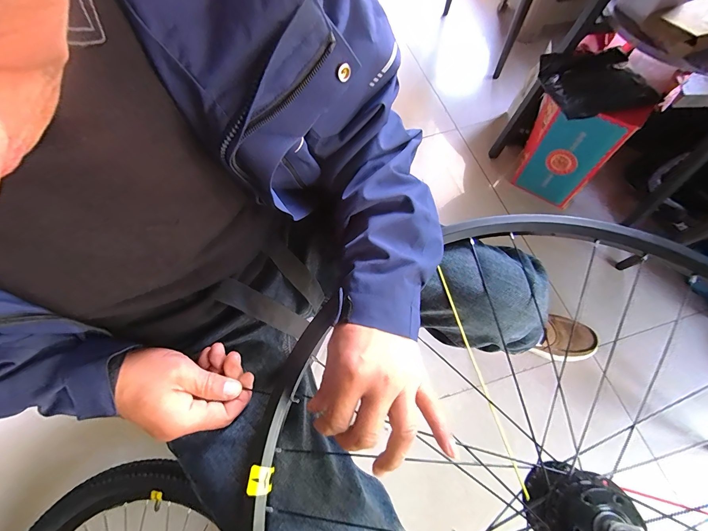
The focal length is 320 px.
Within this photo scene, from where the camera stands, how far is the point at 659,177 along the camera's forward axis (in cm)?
80.9

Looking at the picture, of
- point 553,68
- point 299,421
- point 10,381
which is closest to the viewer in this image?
point 10,381

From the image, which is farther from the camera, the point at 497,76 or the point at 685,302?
the point at 497,76

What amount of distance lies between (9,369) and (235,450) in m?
0.21

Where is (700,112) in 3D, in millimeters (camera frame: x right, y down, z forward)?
(860, -380, 786)

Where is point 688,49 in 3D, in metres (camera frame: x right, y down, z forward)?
(0.584, -0.377, 0.552)

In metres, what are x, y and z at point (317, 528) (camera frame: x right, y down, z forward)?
(-0.032, 0.234, 0.281)

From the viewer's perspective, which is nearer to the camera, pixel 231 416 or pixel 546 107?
pixel 231 416

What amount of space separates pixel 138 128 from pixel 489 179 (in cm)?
101.2

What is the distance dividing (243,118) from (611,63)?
2.936ft

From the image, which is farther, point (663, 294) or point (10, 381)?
point (663, 294)

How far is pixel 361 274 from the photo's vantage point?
30.0 cm

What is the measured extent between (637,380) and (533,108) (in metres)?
0.75

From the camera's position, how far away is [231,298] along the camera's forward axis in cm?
36.8

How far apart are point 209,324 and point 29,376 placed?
0.15 metres

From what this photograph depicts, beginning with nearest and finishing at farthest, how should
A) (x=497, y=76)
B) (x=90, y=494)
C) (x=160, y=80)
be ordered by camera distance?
(x=160, y=80), (x=90, y=494), (x=497, y=76)

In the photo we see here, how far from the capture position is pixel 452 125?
3.612ft

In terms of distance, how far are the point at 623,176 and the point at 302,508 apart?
1.19 m

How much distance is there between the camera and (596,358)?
29.93 inches

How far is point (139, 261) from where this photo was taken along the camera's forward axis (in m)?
0.26

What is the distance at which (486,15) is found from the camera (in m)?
1.46

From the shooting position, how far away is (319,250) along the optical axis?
1.431 feet

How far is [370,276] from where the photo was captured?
0.30 metres
